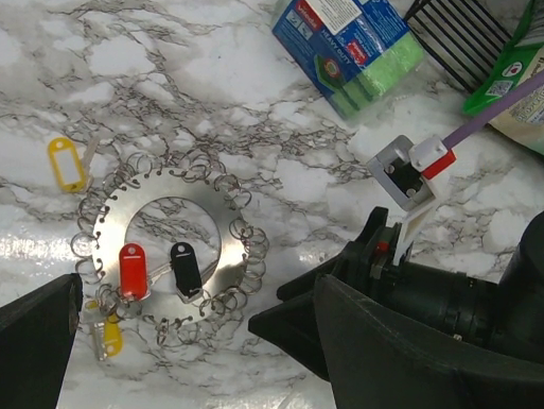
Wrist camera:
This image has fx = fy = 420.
1. Sorting detections by x descending, would the yellow plastic tag @ (64, 156) come before or after an object sitting exactly at the image centre?
after
2. If the camera image were mistakenly flipped horizontally, would the yellow plastic tag @ (64, 156) appear to the right or left of the gripper?
right
